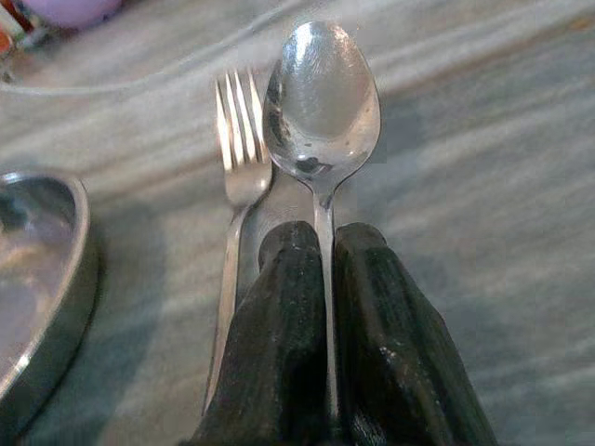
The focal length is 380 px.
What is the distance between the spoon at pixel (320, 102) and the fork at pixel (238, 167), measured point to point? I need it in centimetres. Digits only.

5.1

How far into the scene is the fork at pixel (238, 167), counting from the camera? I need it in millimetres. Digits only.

157

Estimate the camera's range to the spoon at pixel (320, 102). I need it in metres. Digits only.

0.120

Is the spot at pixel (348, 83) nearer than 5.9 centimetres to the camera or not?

No.

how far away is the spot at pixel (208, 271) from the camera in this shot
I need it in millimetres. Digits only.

128

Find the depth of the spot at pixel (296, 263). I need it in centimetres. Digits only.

7.9

